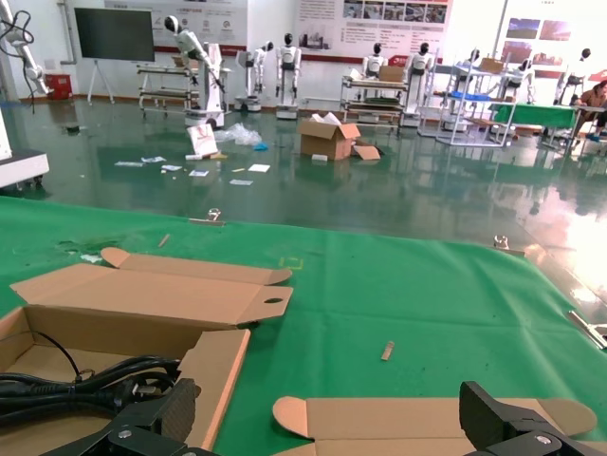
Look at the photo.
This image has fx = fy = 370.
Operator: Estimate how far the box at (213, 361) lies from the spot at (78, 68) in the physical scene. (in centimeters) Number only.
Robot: 696.7
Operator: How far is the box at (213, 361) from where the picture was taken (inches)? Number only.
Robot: 13.6
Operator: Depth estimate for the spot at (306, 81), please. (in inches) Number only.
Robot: 225.7
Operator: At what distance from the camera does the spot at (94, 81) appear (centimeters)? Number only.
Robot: 586.2
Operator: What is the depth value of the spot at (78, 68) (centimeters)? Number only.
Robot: 576.5
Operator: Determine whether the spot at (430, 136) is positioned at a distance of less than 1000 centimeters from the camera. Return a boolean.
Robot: True
